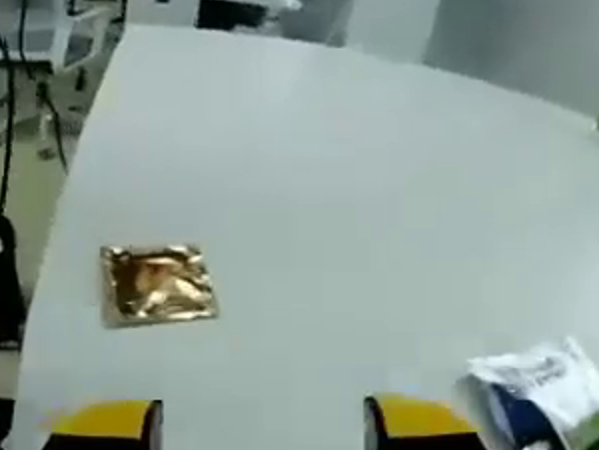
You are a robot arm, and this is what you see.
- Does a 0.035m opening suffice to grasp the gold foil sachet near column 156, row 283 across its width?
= no
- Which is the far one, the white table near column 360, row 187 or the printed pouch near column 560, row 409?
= white table
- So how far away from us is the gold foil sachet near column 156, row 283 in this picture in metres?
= 0.235
